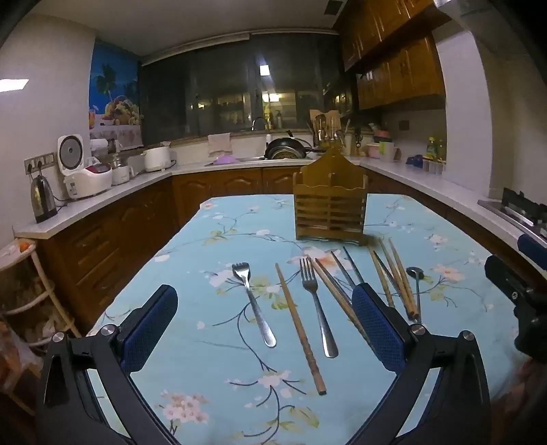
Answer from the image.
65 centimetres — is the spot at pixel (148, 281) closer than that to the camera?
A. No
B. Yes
B
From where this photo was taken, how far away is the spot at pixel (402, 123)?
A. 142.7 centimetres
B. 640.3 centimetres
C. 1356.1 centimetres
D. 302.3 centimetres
A
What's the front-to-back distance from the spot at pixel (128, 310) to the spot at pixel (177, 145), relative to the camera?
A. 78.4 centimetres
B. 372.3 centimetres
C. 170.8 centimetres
C
